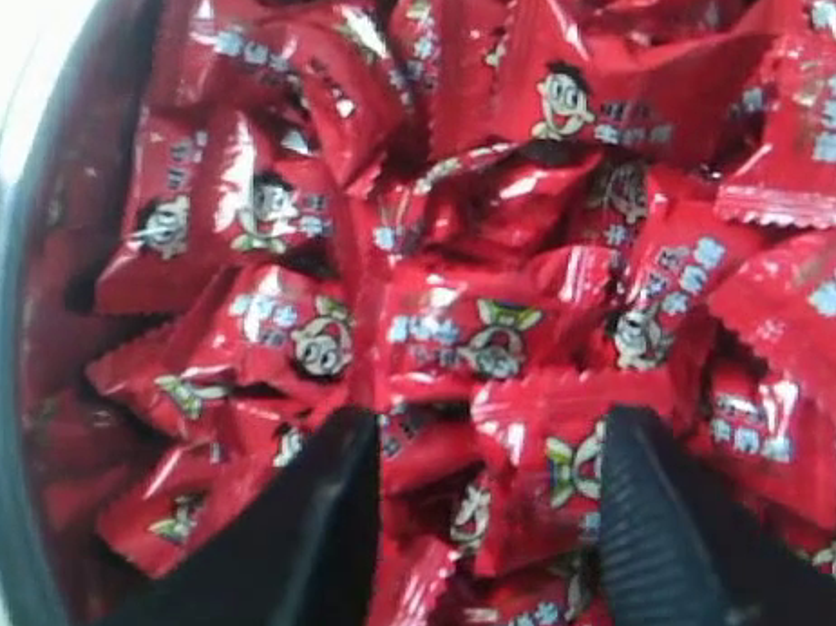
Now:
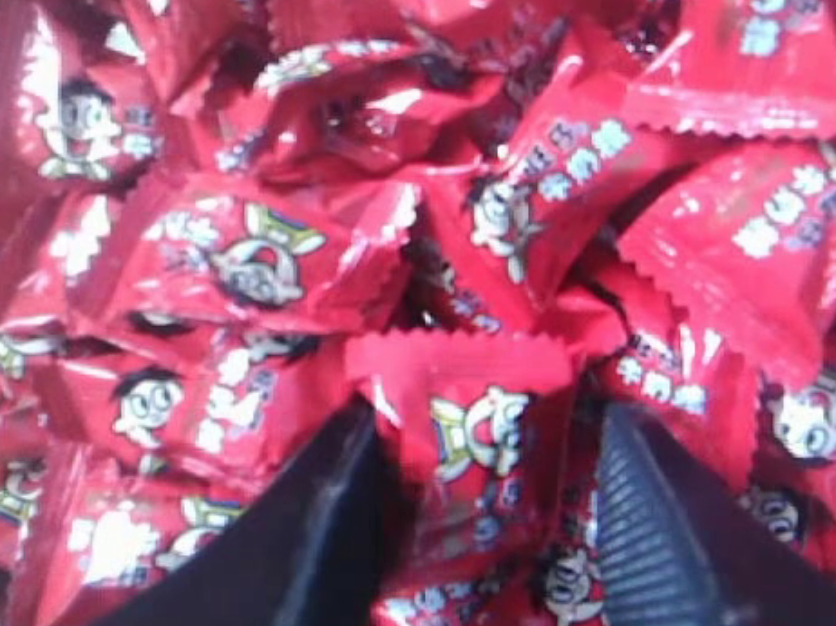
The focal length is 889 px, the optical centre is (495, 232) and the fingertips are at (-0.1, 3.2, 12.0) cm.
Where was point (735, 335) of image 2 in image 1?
[809, 384]
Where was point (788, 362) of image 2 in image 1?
out of view
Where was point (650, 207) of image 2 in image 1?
[736, 272]
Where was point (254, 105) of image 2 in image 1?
[418, 187]
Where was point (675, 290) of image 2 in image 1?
[757, 343]
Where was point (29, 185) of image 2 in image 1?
[219, 256]
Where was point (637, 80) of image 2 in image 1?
[726, 184]
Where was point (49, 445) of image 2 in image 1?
[215, 480]
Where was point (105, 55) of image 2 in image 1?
[283, 152]
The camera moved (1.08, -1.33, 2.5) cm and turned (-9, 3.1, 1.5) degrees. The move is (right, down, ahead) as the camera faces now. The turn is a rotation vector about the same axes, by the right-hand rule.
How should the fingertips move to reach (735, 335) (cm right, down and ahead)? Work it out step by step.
In image 1: (809, 384)
Lens distortion: small
With the camera's turn undone = (809, 384) rotated by (9, -3.1, -1.5) degrees = (754, 234)
Parallax in y = 234 - 335 = -101 px
Pixels from centre = 234 - 232 = 2 px
Depth = (focal length * move down - pixels from centre * move ahead) / parallax = (889 * (-1.33) - 2 * 2.5) / (-101) = (-1182.37 - 5) / (-101) = -1187.37 / (-101) = 11.8 cm
Right of the camera = (x - centre x) * depth / focal length = (735 - 495) * 11.8 / 889 = 3.2 cm
Down from the camera = (y - centre y) * depth / focal length = (335 - 232) * 11.8 / 889 = 1.4 cm
Offset = (right, down, depth) - fingertips = (3.2, 1.4, 11.8) - (-0.1, 3.2, 12.0) = (3.3, -1.8, -0.2) cm
Would closing now pinch that exact spot? no
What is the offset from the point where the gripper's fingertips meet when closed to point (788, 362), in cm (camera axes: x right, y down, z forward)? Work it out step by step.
In image 1: out of view, so can't triangulate
Depth by eye: about 11.5 cm
Right of the camera = (x - centre x) * depth / focal length = (788 - 495) * 11.5 / 889 = 3.8 cm
Down from the camera = (y - centre y) * depth / focal length = (362 - 232) * 11.5 / 889 = 1.7 cm
Offset = (right, down, depth) - fingertips = (3.8, 1.7, 11.5) - (-0.1, 3.2, 12.0) = (3.9, -1.5, -0.5) cm
Would closing now pinch that exact spot? maybe
